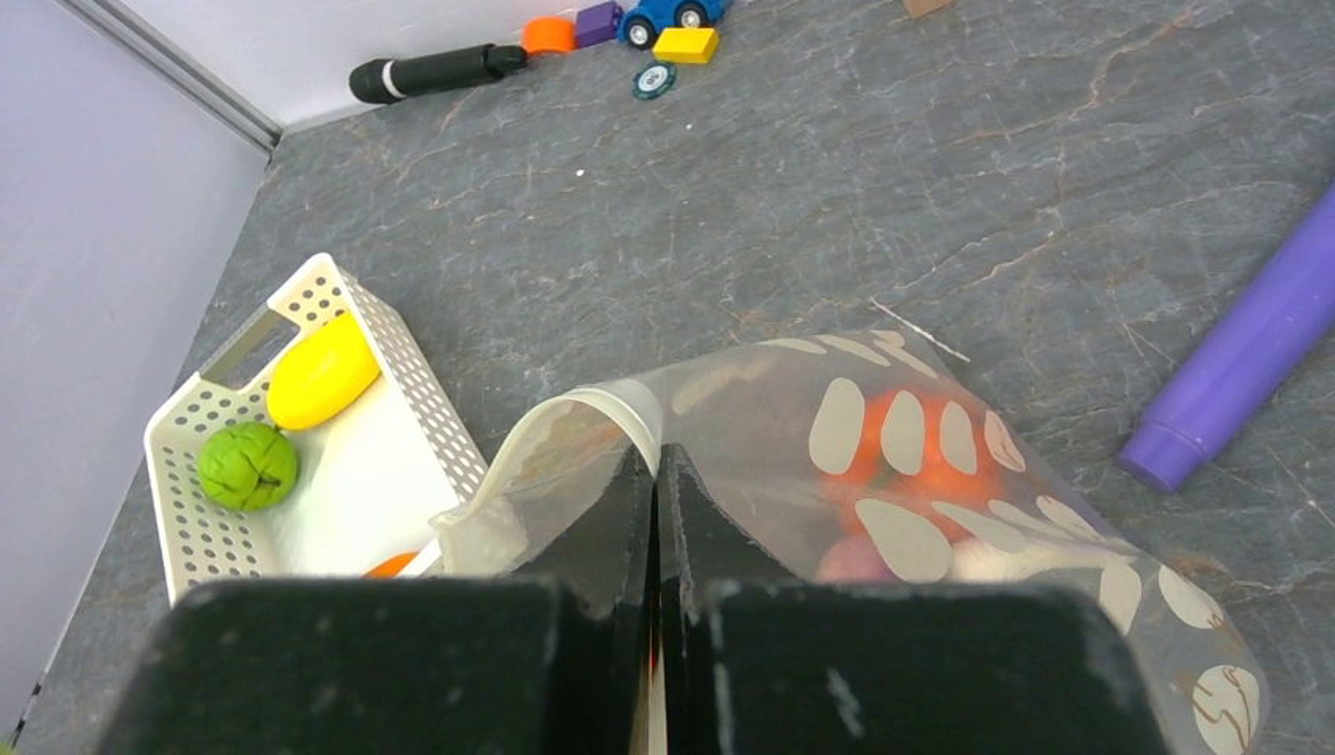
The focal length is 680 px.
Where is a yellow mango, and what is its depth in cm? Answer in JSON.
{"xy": [326, 370], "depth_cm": 51.8}
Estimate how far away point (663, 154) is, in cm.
52.7
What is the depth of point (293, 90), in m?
0.79
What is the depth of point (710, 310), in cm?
45.1
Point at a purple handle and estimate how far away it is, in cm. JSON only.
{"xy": [1282, 315], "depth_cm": 28.9}
